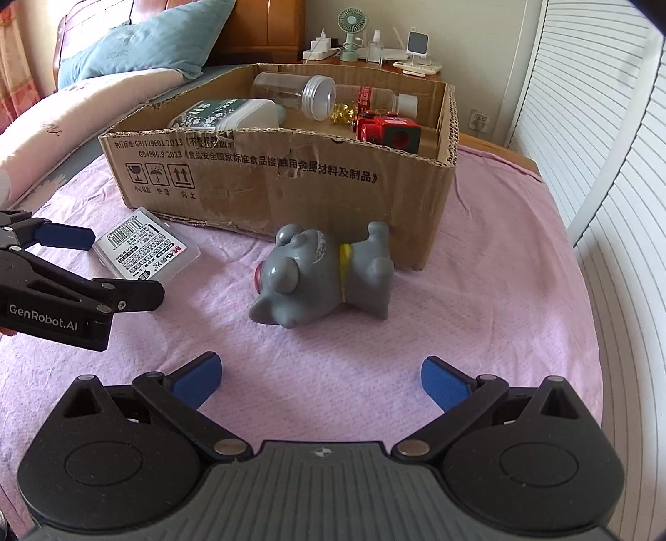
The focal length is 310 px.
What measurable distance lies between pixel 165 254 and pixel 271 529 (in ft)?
0.625

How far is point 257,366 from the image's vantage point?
0.153 meters

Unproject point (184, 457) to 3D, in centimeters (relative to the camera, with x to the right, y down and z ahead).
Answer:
(-2.7, 3.4, 5.0)

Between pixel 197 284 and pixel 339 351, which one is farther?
pixel 197 284

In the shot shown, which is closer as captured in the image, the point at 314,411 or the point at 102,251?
the point at 314,411

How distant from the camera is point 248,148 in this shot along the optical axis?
0.153m

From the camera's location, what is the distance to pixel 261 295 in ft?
0.505

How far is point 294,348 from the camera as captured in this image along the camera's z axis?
160 millimetres

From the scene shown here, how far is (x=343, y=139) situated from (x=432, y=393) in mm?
122

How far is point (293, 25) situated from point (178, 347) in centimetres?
112.5

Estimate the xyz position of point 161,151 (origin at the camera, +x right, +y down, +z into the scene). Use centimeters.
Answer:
(-10.6, -8.9, 17.1)

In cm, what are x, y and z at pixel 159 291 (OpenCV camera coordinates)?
(-9.8, 0.3, 16.8)

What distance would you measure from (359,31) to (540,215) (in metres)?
0.952

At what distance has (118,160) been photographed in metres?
0.189

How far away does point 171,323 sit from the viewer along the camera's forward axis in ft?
0.549

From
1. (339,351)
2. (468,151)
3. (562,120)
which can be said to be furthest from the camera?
(562,120)

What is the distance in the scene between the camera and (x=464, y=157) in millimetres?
302

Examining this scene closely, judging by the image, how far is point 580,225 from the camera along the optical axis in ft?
1.378

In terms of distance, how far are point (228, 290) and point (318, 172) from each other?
0.088 m

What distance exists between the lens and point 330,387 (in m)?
0.147

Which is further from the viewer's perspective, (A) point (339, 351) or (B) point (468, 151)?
(B) point (468, 151)

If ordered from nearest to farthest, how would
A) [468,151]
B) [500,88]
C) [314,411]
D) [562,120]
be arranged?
1. [314,411]
2. [468,151]
3. [562,120]
4. [500,88]

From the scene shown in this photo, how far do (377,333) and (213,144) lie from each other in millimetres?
141
